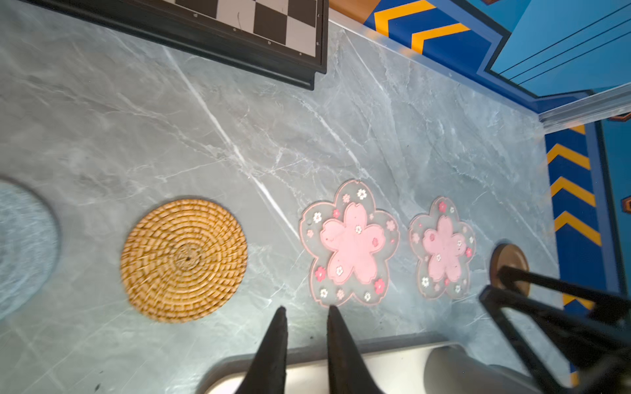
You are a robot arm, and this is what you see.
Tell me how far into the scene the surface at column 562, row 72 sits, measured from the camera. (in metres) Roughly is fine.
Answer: About 0.45 meters
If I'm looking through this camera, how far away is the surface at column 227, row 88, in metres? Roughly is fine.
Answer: About 0.25 meters
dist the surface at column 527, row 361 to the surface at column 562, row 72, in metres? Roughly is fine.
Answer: About 0.59 meters
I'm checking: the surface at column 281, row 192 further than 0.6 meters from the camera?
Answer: No
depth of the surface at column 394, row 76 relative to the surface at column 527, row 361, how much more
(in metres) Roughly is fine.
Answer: About 0.21 meters
